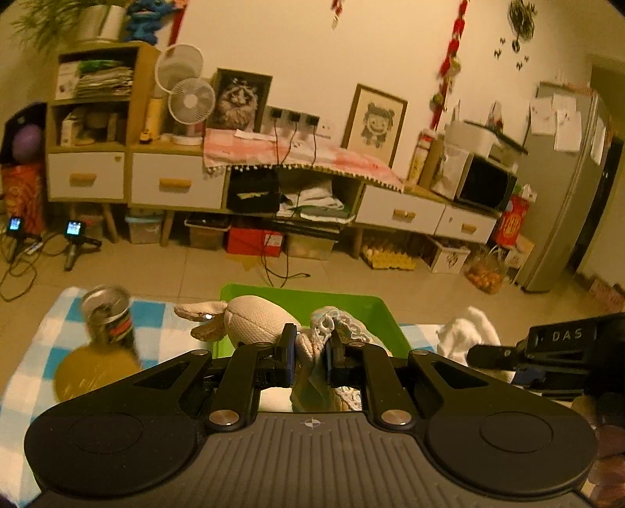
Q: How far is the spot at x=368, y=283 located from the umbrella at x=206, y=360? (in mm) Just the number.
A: can't see any umbrella
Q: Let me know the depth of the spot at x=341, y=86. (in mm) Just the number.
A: 1161
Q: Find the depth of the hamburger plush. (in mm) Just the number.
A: not in this picture
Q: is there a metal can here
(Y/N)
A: Y
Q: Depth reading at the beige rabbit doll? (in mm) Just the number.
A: 147
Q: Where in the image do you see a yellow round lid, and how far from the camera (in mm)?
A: x=94, y=371, 173mm
